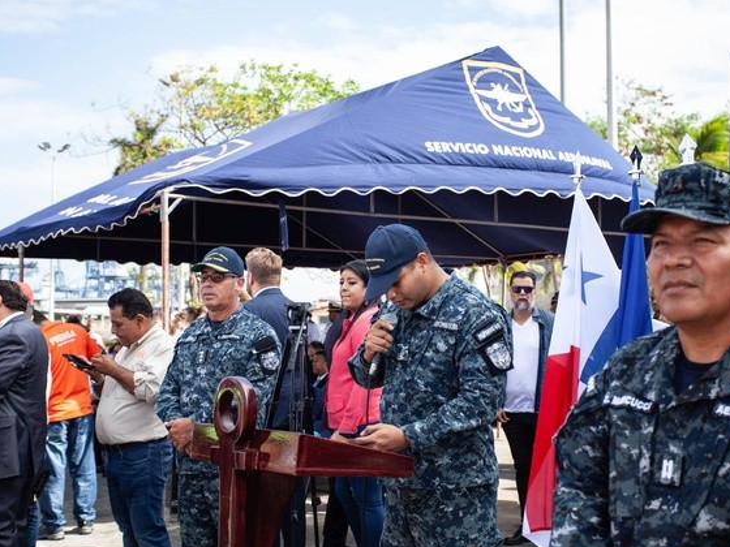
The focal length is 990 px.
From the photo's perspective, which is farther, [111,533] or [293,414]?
[111,533]

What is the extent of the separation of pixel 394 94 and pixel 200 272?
4.00m

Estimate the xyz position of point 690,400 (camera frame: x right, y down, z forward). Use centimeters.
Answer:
(64, 25, 194)

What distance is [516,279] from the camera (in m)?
7.10

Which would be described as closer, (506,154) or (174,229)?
(506,154)

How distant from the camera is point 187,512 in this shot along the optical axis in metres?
4.78

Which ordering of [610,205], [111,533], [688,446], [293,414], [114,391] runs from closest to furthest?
[688,446], [293,414], [114,391], [111,533], [610,205]

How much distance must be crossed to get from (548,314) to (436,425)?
386cm

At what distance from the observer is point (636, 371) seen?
2094 millimetres

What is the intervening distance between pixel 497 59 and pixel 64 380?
4690 millimetres

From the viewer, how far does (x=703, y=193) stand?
1993 mm

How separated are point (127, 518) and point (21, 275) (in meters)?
6.36

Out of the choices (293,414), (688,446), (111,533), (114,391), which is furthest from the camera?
(111,533)

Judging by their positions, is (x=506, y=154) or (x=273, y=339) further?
(x=506, y=154)

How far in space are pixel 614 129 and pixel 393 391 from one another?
14659mm

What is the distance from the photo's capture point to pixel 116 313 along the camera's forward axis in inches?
237

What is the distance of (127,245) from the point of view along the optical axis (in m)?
11.2

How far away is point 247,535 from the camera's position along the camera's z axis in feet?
10.2

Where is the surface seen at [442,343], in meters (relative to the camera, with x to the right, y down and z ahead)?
(0.29, 0.26, 3.69)

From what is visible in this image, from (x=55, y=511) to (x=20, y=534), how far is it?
7.27 ft

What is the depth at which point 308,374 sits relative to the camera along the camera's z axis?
5648 millimetres

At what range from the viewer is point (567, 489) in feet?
6.93

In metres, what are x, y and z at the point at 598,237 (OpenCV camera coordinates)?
(1.18, -0.18, 4.98)
